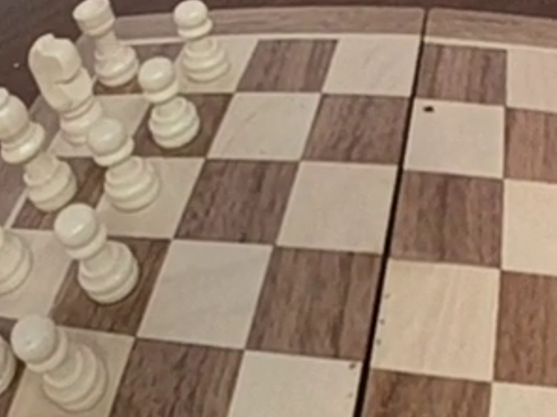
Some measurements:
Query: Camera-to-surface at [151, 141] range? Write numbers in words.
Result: Twenty centimetres
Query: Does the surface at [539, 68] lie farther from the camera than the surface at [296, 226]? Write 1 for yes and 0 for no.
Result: 1
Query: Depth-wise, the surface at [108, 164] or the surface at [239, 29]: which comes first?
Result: The surface at [108, 164]
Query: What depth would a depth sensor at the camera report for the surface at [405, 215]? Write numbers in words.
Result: Sixteen centimetres
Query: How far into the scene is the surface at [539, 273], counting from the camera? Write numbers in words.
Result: Fifteen centimetres
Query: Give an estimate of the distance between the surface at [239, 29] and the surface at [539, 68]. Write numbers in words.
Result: Eleven centimetres
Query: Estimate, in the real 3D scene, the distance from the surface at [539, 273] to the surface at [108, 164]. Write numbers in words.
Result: Twelve centimetres
